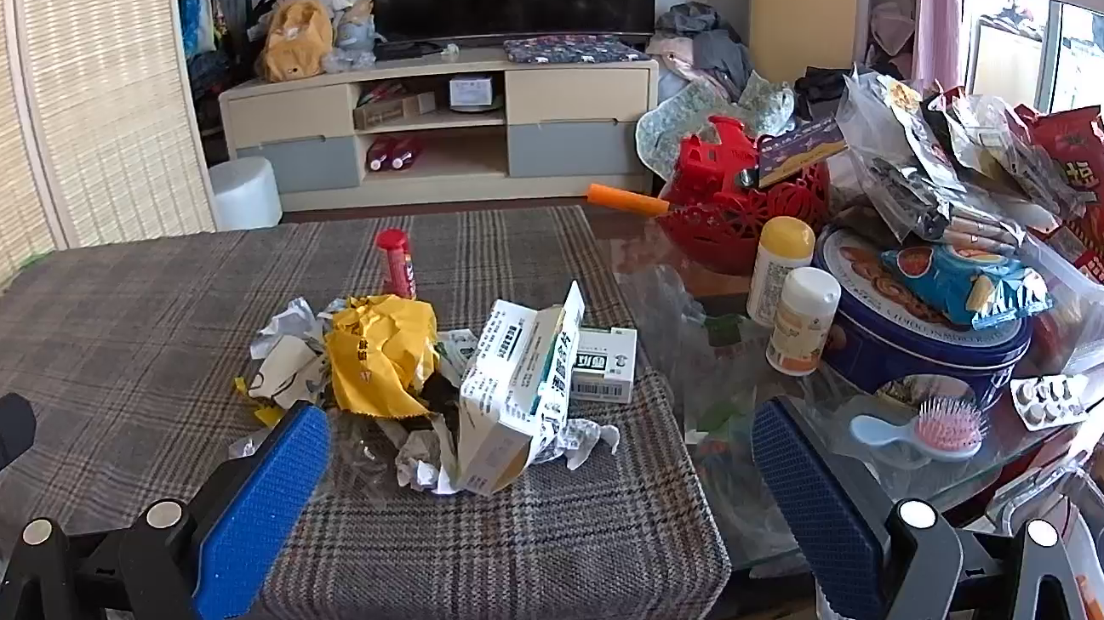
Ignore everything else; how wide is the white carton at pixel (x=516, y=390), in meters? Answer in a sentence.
The physical width of the white carton at pixel (x=516, y=390) comes out to 0.070 m.
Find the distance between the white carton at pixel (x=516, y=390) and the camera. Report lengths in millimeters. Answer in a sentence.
In camera coordinates, the white carton at pixel (x=516, y=390) has a depth of 334 mm.
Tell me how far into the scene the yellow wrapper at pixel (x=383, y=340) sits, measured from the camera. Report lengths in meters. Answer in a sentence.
The yellow wrapper at pixel (x=383, y=340) has a depth from the camera of 0.339 m.
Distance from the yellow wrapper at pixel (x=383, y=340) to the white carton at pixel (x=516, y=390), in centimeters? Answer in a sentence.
The 3D distance between the white carton at pixel (x=516, y=390) and the yellow wrapper at pixel (x=383, y=340) comes to 9.5 cm.
